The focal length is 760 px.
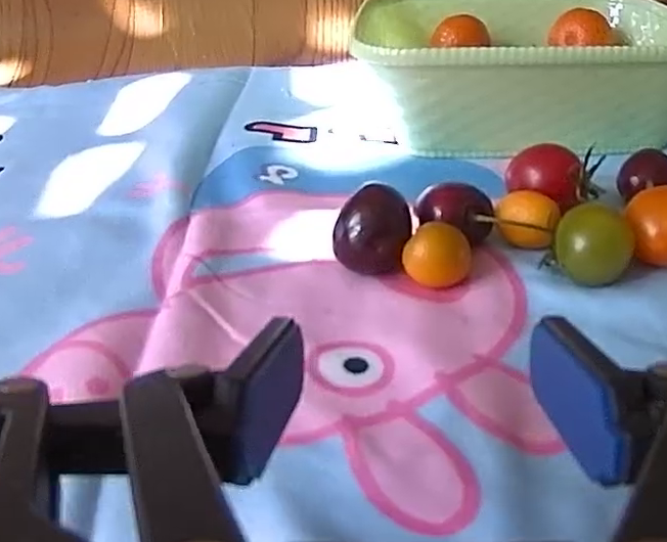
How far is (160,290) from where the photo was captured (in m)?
0.259

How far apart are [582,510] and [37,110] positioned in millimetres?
396

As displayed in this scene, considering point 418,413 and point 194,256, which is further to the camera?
point 194,256

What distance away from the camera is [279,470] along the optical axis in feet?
0.611

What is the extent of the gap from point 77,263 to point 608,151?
236 millimetres

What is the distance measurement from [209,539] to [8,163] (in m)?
0.350

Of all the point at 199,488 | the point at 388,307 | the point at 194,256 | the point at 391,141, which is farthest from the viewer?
the point at 391,141

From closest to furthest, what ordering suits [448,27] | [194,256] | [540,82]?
[194,256] → [540,82] → [448,27]

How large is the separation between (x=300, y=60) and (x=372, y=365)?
340 millimetres

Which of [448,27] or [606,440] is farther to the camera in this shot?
[448,27]

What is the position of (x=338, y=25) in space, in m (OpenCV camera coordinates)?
(0.001, -0.174, 0.523)

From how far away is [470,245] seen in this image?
0.819 ft

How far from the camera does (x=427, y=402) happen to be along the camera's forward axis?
0.203 metres

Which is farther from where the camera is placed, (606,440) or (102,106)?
(102,106)

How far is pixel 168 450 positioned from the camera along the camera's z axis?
8.5cm

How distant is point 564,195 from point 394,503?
14.2 centimetres

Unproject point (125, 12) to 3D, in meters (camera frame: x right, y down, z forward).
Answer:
(-0.157, -0.184, 0.523)

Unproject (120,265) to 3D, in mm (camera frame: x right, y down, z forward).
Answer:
(-79, -1, 275)

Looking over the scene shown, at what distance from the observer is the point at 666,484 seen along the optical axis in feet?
0.239

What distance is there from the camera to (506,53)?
296 millimetres

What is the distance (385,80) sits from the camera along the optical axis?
32.4 cm

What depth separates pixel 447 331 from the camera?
0.229 metres

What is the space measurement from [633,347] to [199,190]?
192 mm
